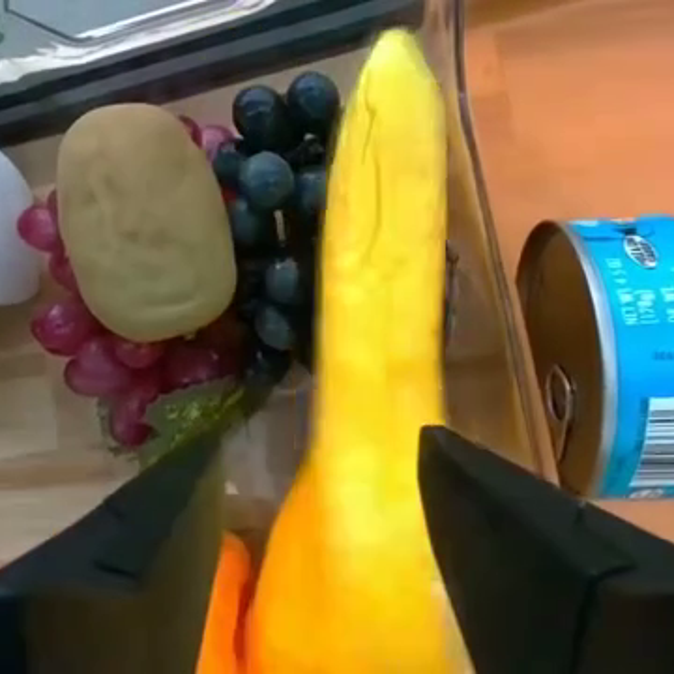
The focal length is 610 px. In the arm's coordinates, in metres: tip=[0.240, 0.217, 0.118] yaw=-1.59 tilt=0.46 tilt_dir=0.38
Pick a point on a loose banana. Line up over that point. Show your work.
Loose banana: pixel (369, 375)
Spot straight below the gripper: (349, 426)
Gap right in the image ≈ 0.006 m
Gap up in the image ≈ 0.014 m
Image right, in the arm's axes = (cos(yaw), sin(yaw)) = (cos(-1.59), sin(-1.59)) = (-0.019, -1.000)
Image up, in the arm's axes = (-sin(yaw), cos(yaw)) = (1.000, -0.019)
Move = gap right × image right + gap up × image up = 0.006 × (-0.019, -1.000) + 0.014 × (1.000, -0.019) = (0.014, -0.006) m
New position = tip + move = (0.240, 0.217) + (0.014, -0.006) = (0.254, 0.211) m
Length of the move = √(0.014² + (-0.006)²) = 0.015 m
Lined up before moving (within 0.02 m)? 0.015 < 0.02, so yes
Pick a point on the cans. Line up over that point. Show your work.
Cans: pixel (615, 356)
Spot straight below the gripper: (349, 426)
Gap right in the image ≈ 0.064 m
Gap up in the image ≈ 0.017 m
Image right, in the arm's axes = (cos(yaw), sin(yaw)) = (cos(-1.59), sin(-1.59)) = (-0.019, -1.000)
Image up, in the arm's axes = (-sin(yaw), cos(yaw)) = (1.000, -0.019)
Move = gap right × image right + gap up × image up = 0.064 × (-0.019, -1.000) + 0.017 × (1.000, -0.019) = (0.016, -0.064) m
New position = tip + move = (0.240, 0.217) + (0.016, -0.064) = (0.256, 0.153) m
Length of the move = √(0.016² + (-0.064)²) = 0.066 m
Lined up before moving (within 0.02 m)? 0.066 ≥ 0.02, so no
